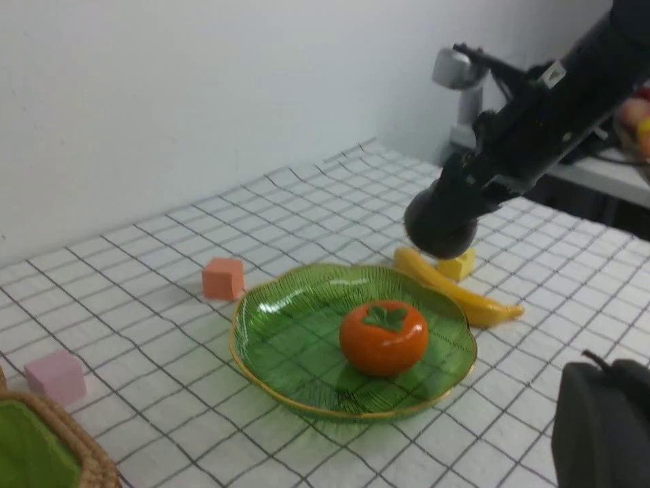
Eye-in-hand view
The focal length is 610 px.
Across, is the round orange persimmon located at 384,326 bigger than 20 centimeters? Yes or no?
no
Tell me which of the basket located at 89,456 and the round orange persimmon located at 384,326 is more distant from the lens.
the round orange persimmon
